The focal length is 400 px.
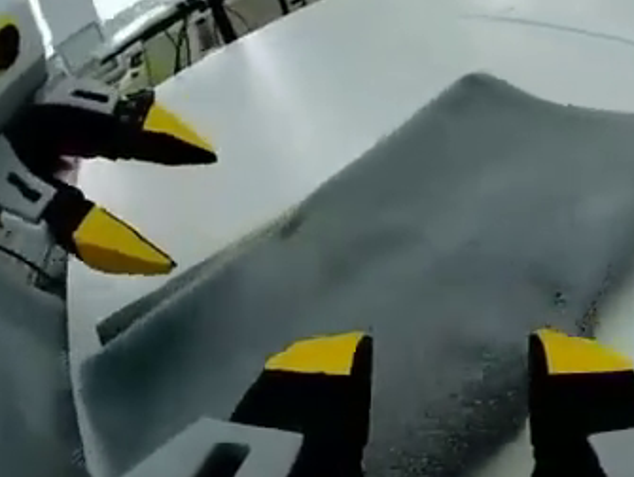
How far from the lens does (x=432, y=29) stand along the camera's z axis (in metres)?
0.428

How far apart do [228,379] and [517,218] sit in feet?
0.541

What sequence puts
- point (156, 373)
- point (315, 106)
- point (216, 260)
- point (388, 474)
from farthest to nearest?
1. point (315, 106)
2. point (216, 260)
3. point (156, 373)
4. point (388, 474)

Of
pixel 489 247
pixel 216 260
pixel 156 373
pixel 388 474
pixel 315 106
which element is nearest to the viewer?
pixel 388 474

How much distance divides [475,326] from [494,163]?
0.102 meters

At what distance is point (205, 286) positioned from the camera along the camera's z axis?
23.4cm

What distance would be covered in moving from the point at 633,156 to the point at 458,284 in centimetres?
11.9

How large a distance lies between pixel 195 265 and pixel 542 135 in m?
0.247

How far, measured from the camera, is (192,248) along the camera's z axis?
0.299 meters

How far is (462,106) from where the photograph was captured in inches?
9.55

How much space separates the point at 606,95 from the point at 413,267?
0.211 m

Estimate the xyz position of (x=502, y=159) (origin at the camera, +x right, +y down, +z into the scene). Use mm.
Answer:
(104, -43, 205)

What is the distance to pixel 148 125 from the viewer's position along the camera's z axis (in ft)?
0.697

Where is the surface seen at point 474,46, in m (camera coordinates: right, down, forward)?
(0.158, -0.200, 0.357)

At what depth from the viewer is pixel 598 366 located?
75 mm

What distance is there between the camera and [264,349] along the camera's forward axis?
19.3 centimetres

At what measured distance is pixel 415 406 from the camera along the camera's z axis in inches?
5.64

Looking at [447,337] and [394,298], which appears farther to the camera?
[394,298]

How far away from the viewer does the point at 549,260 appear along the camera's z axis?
0.153 metres

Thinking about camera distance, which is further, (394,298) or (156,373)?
(156,373)

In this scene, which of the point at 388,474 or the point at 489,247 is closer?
the point at 388,474

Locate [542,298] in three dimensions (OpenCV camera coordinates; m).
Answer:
(0.090, 0.028, 0.146)

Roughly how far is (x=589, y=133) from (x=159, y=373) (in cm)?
27.9
